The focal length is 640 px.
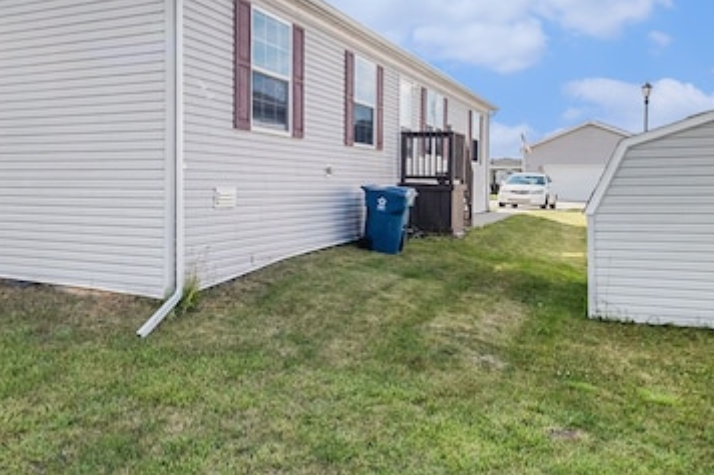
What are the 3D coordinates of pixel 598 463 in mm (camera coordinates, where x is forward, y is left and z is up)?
(3873, -1265, -1202)

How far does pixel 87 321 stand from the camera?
5.59 metres

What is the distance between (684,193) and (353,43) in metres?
5.32

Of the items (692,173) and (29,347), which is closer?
(29,347)

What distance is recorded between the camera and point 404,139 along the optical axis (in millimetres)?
12521

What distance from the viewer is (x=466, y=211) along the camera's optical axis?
1411cm

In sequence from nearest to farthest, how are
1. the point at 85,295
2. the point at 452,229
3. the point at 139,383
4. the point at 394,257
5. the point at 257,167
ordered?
the point at 139,383 → the point at 85,295 → the point at 257,167 → the point at 394,257 → the point at 452,229

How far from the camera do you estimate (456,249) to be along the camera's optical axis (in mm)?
10801

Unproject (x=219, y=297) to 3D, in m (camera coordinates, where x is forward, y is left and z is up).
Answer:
(6.45, 1.41, -0.61)

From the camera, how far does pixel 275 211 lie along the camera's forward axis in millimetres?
7968

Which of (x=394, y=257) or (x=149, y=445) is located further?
(x=394, y=257)

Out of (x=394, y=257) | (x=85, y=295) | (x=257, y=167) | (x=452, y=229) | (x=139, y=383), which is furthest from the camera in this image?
(x=452, y=229)

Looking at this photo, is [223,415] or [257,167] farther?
[257,167]

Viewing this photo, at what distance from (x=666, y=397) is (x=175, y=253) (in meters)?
4.09

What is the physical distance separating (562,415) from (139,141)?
4204 millimetres

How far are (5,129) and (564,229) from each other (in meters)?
14.2

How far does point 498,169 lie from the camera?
44.8 metres

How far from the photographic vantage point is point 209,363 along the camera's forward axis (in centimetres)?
493

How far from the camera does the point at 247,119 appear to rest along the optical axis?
7095mm

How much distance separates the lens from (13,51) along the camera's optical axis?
6.31 meters

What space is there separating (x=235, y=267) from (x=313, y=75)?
3.21m

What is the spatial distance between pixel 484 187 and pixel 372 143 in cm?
992

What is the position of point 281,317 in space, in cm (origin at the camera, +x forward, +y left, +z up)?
(619, 74, -76)
